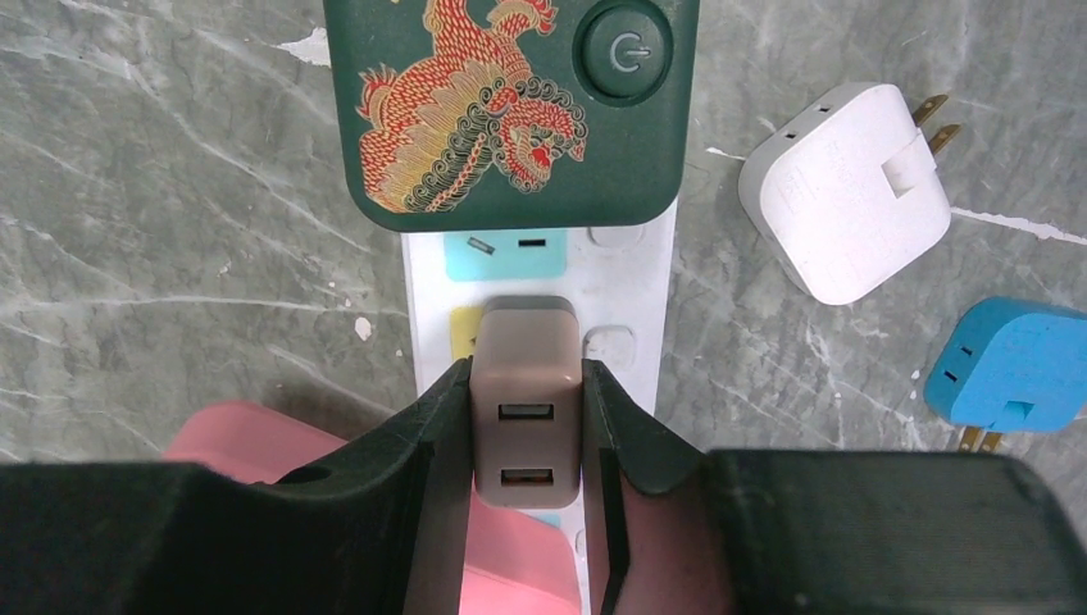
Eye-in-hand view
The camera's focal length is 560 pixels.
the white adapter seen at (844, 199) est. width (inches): 2
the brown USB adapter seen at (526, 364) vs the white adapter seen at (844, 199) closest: brown USB adapter
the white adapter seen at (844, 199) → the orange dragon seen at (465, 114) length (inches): 6
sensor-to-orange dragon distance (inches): 3
